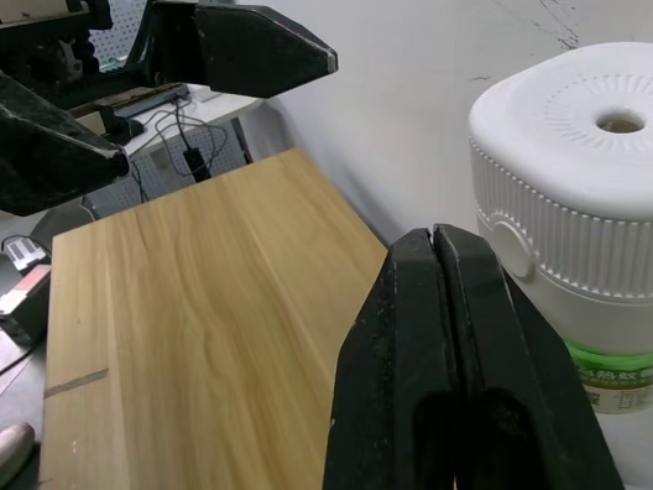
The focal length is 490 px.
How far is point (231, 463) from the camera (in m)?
0.314
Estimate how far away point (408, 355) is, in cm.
6.3
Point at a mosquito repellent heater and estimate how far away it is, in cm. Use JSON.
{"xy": [630, 161], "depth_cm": 8.7}
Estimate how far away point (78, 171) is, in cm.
9.3
